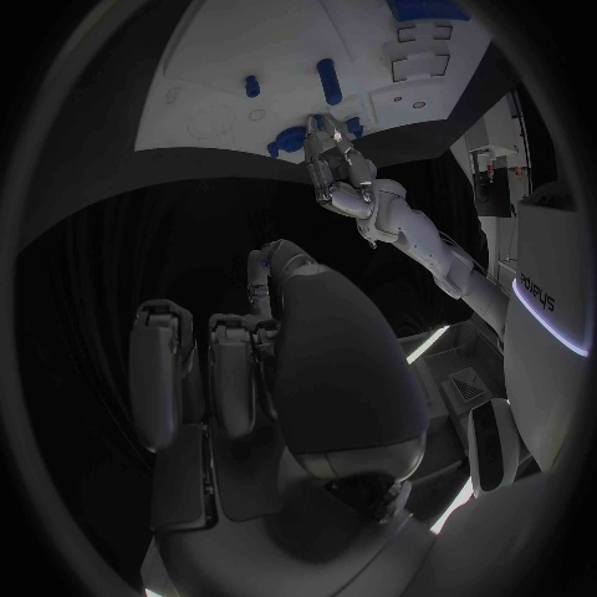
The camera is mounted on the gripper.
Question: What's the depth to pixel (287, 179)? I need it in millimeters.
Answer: 551 mm.

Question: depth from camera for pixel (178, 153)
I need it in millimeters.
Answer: 178 mm.

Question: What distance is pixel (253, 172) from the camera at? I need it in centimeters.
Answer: 38 cm.

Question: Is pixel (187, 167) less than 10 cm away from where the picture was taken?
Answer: Nope.

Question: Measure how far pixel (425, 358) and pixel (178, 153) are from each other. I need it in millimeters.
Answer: 3432 mm.

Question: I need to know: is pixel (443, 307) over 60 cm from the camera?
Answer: Yep.

